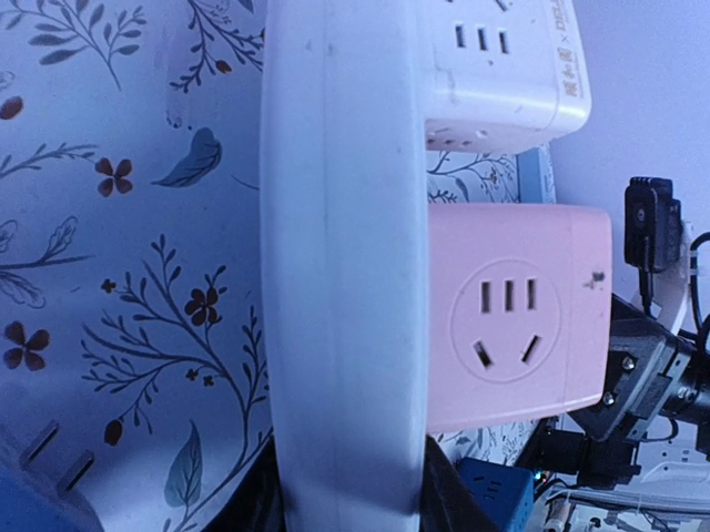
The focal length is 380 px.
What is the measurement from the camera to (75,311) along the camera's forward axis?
3.33 inches

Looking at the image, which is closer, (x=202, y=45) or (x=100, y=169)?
(x=100, y=169)

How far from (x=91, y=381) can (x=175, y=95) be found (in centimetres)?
9.3

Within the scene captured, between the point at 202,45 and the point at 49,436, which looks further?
the point at 202,45

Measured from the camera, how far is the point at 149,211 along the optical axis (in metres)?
0.102

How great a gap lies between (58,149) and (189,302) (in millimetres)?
62

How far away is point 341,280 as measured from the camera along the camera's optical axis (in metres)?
0.063

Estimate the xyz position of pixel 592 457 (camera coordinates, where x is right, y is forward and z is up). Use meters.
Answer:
(0.309, 0.371, -0.252)

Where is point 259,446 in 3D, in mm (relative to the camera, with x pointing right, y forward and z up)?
(-35, 129, -70)

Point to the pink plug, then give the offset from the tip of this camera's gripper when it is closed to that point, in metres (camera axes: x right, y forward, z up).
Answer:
(516,316), offset (0.038, -0.012, 0.039)

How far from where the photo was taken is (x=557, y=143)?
573 millimetres

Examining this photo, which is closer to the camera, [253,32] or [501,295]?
[501,295]

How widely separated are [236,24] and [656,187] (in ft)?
0.737

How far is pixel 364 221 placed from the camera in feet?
0.206

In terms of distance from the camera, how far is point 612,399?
151 mm

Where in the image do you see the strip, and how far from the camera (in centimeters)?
[344,266], 6.3 centimeters

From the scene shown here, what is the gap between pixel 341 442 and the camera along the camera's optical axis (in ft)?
0.212

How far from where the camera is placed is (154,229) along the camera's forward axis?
104mm

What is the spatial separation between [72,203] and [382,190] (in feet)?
0.279
